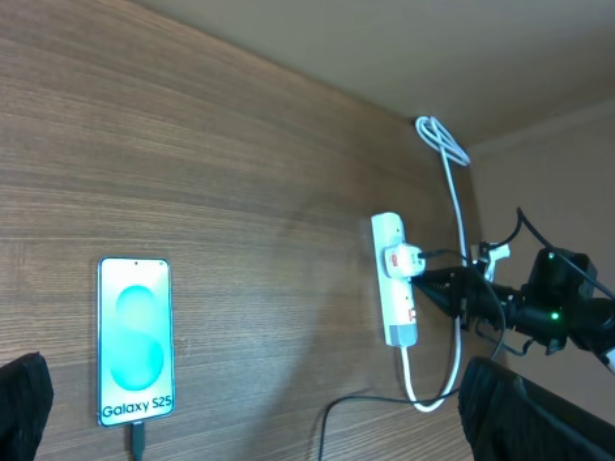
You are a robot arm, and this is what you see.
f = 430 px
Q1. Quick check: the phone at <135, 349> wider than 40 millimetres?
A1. yes

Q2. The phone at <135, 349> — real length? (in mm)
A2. 144

